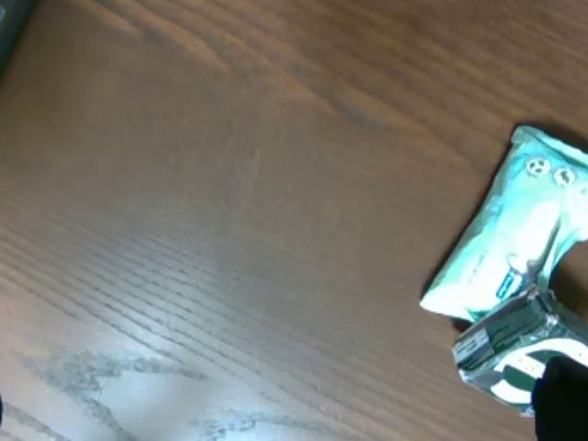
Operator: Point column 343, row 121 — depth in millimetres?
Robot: 339
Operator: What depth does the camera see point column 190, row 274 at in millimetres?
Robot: 342
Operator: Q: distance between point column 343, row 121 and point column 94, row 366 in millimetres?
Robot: 217
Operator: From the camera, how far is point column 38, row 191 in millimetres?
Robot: 333
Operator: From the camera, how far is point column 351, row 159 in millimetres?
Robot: 341
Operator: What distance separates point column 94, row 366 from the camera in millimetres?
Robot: 343
